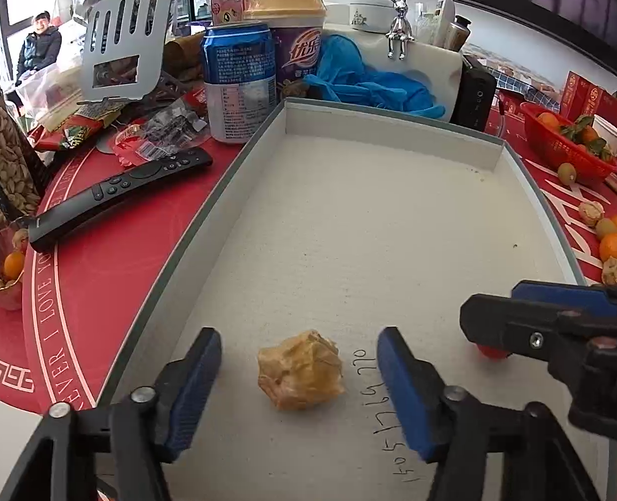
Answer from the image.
Operator: Let me check the distance from the spot at pixel (356, 435) to the spot at pixel (429, 374). In centimetres, please.
Robot: 4.3 centimeters
Operator: Can you tell how far the spot at pixel (356, 435) is from the camera? In centimetres, please.
Robot: 10.3 centimeters
Operator: the depth at the spot at pixel (429, 374)? In centimetres, please.
Robot: 8.4 centimeters
Operator: Verify: the spot at pixel (254, 350) has smaller depth from the camera than the spot at pixel (465, 291).
Robot: yes
Operator: What's the z-distance of the spot at pixel (50, 227) from the camera? In centimetres, please.
Robot: 15.9 centimeters
Operator: How far does the spot at pixel (307, 241) lie from the point of view of this shot? In centimetres, please.
Robot: 17.4 centimeters
Operator: Estimate how far from the lens the spot at pixel (97, 301) is. In centimetres, please.
Robot: 14.3 centimeters
Operator: Estimate the real-world distance between the spot at pixel (254, 350) and the spot at pixel (97, 301). In centimetres, please.
Robot: 9.9 centimeters
